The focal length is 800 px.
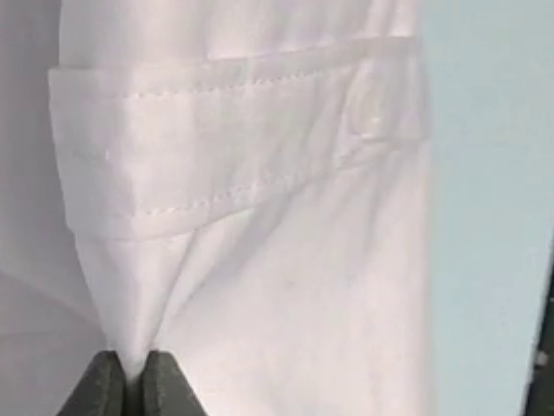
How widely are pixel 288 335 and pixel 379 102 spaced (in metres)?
0.08

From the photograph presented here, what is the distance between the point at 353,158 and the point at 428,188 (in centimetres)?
4.2

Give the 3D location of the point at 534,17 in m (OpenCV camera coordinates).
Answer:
(0.083, -0.062, 0.284)

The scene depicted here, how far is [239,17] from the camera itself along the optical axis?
197 millimetres

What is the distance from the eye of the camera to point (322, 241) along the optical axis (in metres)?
0.24

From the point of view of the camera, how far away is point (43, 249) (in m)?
0.22

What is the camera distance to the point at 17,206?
0.702ft

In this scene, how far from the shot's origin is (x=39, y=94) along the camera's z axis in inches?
8.40

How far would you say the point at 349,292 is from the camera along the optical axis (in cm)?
25.3

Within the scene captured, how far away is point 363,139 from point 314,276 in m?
0.04

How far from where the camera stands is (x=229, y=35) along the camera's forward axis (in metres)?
0.19

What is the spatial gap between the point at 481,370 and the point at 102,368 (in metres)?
0.20

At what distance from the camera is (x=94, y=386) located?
11.9cm

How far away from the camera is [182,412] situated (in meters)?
0.11

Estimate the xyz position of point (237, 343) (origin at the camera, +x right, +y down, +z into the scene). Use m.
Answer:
(-0.011, 0.038, 0.219)

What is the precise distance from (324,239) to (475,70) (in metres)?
0.08

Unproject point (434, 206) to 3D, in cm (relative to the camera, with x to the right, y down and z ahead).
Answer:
(5.2, 0.0, 28.0)

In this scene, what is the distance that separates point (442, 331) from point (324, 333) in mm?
61
